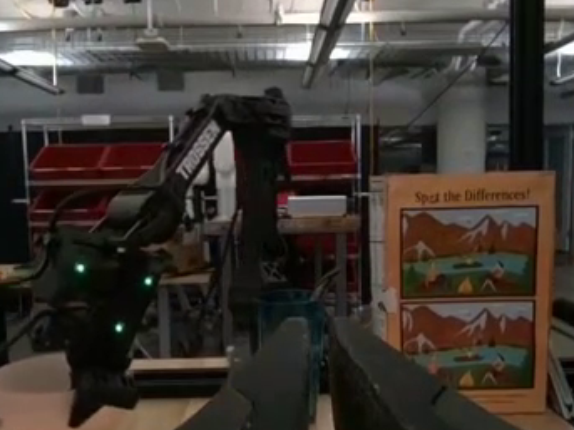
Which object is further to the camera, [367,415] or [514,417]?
[514,417]

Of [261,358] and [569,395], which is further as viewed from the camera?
[569,395]

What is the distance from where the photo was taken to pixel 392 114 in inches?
200.95

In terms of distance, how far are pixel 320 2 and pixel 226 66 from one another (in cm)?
109.2

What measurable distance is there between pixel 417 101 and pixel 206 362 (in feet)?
15.184

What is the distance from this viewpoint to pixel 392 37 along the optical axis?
4.883 meters

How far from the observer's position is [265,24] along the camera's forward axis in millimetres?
4569

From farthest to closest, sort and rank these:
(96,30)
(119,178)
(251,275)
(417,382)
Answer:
1. (96,30)
2. (119,178)
3. (251,275)
4. (417,382)

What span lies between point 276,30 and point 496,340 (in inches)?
178.00

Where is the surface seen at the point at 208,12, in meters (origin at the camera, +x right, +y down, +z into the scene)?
(-0.647, -1.653, 4.548)

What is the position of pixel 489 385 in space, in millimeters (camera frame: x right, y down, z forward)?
(250, 211, 657)

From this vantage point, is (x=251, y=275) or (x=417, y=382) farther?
(x=251, y=275)

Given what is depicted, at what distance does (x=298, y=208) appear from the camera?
2.799 meters

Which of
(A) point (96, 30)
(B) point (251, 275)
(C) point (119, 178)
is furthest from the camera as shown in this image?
(A) point (96, 30)

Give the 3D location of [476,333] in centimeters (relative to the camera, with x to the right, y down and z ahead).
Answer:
(23.3, 14.7, 66.1)

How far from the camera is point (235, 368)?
2.688ft

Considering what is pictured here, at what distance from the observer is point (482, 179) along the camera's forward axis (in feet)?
2.142

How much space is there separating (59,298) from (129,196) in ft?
0.432

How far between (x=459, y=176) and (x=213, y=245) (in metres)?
2.161

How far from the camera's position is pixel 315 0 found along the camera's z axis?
4620 millimetres

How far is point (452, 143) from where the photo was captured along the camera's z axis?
508.0 centimetres

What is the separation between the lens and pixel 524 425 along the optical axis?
624 millimetres

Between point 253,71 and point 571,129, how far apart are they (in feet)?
9.569
